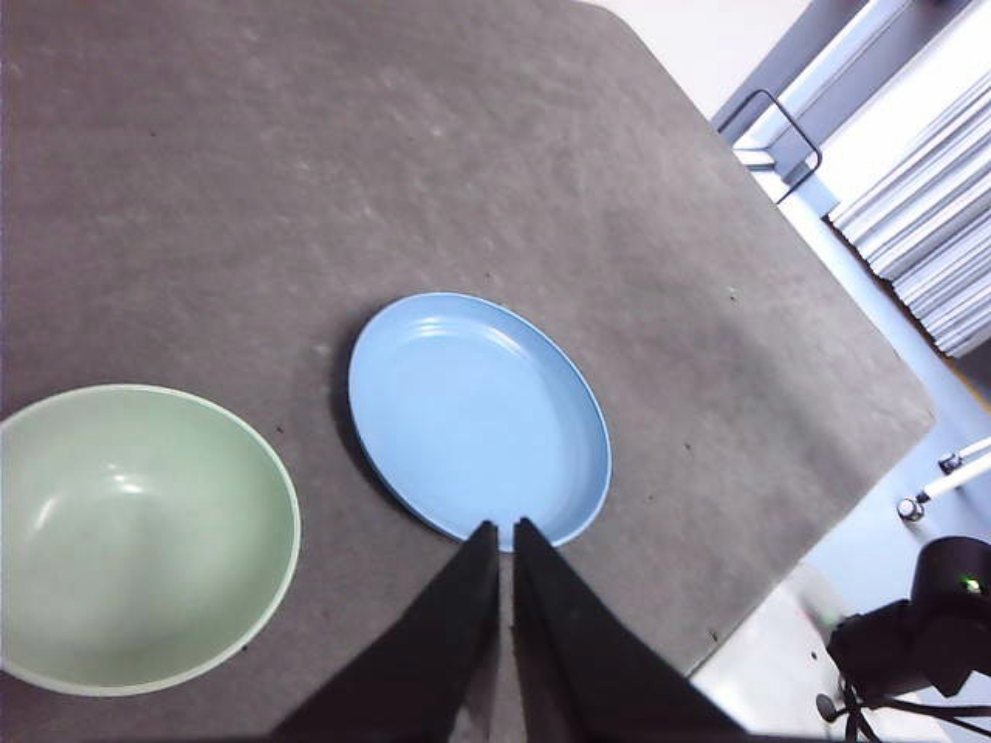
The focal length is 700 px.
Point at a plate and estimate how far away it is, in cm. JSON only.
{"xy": [479, 414], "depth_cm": 49.6}
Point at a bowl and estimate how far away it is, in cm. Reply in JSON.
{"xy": [135, 531], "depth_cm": 34.8}
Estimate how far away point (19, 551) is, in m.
0.308
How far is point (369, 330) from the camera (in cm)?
46.1
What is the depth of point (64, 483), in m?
0.329
